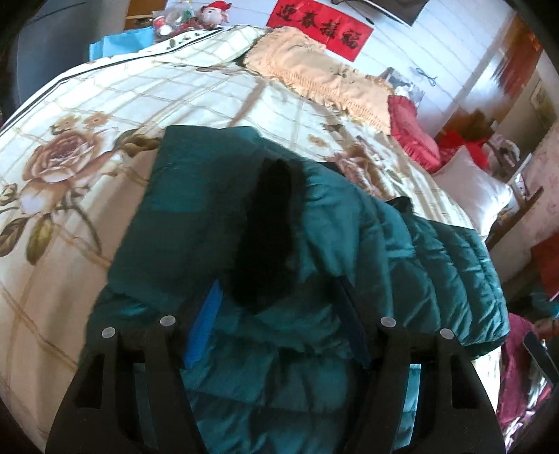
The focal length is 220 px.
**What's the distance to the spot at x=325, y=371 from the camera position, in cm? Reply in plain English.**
The camera sees the spot at x=325, y=371 at a depth of 13 cm.

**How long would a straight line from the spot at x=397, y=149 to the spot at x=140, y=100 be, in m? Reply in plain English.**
The spot at x=140, y=100 lies at a distance from the spot at x=397, y=149 of about 0.82 m.

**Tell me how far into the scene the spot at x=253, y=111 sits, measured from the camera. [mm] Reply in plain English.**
Along the camera's viewing axis, the spot at x=253, y=111 is 339 mm out.

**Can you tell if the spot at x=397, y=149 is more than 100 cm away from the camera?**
no

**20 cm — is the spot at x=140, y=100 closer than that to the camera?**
no

